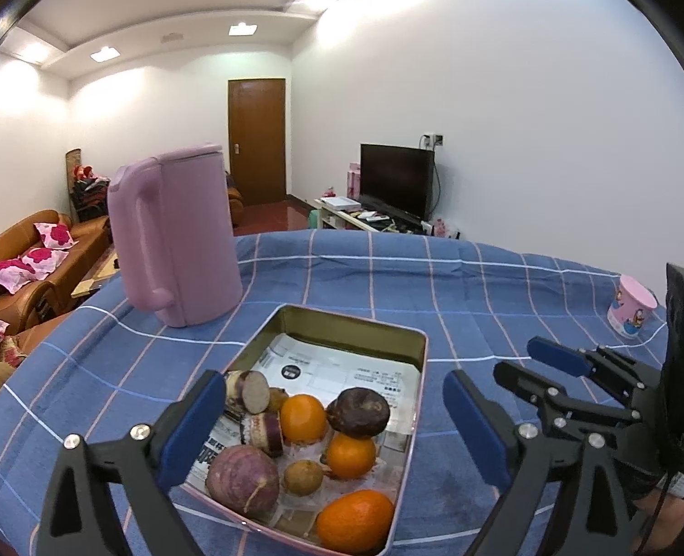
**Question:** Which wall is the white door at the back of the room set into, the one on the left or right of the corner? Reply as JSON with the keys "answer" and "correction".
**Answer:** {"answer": "left of the corner", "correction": "The door is brown, not white."}

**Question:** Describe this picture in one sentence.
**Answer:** Black gripper arms reach over a table with a checked cover, where a tray of fruit sits beside a pitcher, with a living room behind.

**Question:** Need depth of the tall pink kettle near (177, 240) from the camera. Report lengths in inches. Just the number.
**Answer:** 11

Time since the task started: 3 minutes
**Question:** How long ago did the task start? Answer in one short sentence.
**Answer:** The task started 3 minutes ago.

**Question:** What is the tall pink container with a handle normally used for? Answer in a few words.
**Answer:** Holding and pouring drinks

